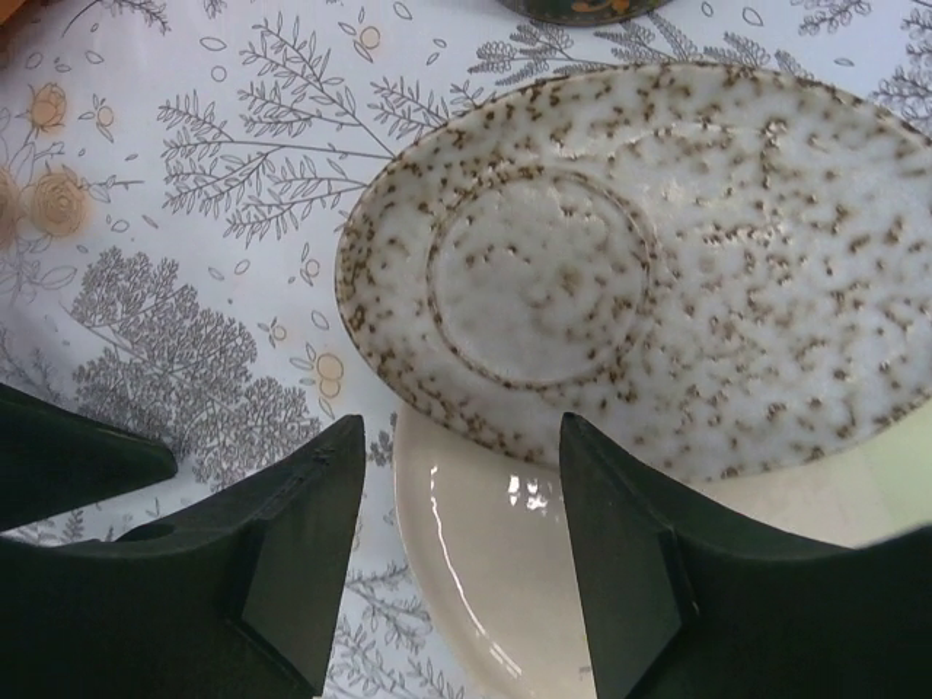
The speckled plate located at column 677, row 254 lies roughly 80 millimetres from the fingertips.
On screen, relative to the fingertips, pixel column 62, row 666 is lower.
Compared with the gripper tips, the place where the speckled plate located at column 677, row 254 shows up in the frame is higher.
